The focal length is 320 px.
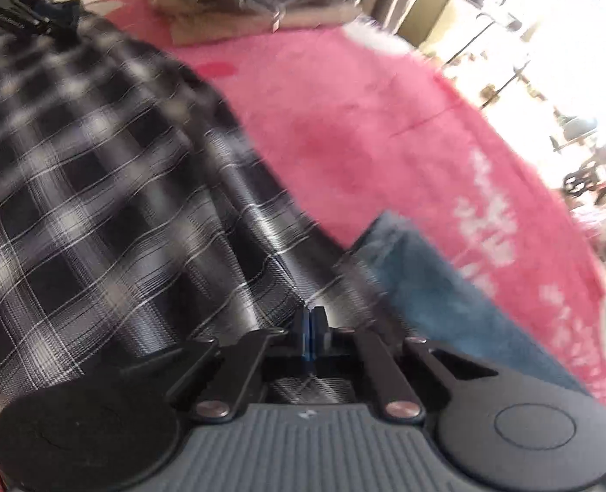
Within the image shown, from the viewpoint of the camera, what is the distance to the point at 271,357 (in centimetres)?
9.2

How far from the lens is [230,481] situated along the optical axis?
4.0 cm

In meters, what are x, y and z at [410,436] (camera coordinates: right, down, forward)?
(0.020, 0.035, 0.050)

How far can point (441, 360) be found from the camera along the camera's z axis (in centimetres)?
8.1

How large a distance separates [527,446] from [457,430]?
0.015 metres

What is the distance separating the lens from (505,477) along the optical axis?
0.115 feet

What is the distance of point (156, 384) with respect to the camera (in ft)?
0.212

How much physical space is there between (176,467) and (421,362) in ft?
0.210

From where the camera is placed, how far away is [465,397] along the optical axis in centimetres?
5.8

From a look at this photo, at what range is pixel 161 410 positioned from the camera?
0.179 feet

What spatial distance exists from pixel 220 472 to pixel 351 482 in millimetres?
21

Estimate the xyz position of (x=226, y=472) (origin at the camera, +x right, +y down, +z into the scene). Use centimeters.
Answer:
(-1.3, 3.6, 4.2)

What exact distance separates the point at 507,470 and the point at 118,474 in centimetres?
6.5

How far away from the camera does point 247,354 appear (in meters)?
0.084

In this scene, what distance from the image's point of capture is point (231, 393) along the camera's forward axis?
6.4 centimetres

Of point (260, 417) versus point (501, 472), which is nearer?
point (501, 472)

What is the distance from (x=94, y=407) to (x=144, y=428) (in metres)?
0.015

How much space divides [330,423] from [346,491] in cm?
1.7

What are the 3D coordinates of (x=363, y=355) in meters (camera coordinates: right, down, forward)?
(0.017, 0.030, 0.084)
